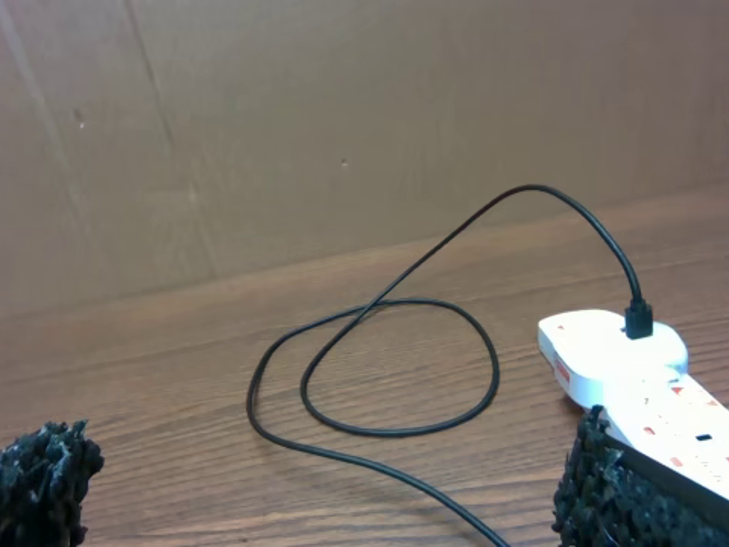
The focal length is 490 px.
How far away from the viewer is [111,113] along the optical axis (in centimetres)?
54.6

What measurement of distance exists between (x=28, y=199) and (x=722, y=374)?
2.349ft

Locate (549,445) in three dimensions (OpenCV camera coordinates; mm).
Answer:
(115, 108, 316)

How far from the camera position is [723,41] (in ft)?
1.833

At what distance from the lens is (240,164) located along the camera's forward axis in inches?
22.82

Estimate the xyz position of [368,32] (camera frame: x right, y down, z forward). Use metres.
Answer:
(0.003, -0.260, 0.531)

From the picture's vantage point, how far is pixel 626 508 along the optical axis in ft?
0.263

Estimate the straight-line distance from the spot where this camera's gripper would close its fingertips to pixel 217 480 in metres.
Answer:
0.276

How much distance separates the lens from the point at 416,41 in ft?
1.765

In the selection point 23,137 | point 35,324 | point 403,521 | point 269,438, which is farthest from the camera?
point 35,324

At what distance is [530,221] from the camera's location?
622 mm

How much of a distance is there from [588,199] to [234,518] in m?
0.535

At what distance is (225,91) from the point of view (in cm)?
54.6

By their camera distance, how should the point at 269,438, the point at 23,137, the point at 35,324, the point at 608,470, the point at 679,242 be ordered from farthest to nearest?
the point at 35,324 > the point at 23,137 > the point at 679,242 > the point at 269,438 > the point at 608,470

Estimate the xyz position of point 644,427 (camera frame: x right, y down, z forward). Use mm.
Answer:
(156, 86, 286)

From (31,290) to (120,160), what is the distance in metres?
0.231

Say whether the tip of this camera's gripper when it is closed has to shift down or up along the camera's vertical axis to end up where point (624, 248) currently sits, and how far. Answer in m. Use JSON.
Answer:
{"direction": "up", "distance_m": 0.060}

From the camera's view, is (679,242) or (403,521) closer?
(403,521)

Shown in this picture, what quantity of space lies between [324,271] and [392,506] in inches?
13.52

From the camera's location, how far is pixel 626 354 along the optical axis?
0.980 feet

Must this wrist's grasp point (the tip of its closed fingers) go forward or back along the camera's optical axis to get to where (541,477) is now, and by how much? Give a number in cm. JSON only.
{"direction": "forward", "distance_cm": 20.1}

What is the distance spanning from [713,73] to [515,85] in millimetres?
219

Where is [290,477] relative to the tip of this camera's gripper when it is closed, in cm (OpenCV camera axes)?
(-4.2, 10.1, 22.9)

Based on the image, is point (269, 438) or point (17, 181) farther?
point (17, 181)

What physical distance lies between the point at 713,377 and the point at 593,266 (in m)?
0.172

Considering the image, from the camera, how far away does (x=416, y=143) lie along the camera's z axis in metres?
0.582

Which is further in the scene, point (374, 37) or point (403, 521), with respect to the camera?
point (374, 37)
